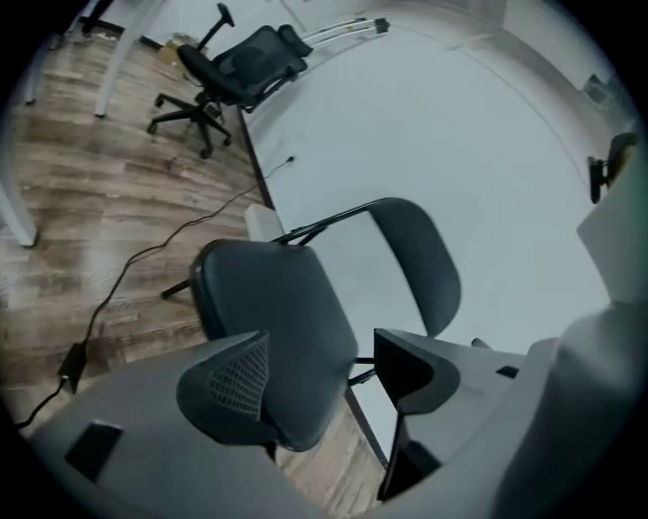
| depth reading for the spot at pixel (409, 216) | 433 millimeters. |
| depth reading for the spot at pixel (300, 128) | 942 millimeters. |
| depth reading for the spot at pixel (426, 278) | 405 millimeters. |
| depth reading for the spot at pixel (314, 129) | 894 millimeters. |
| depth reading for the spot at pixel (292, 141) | 973 millimeters. |
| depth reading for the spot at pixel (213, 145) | 842 millimeters. |
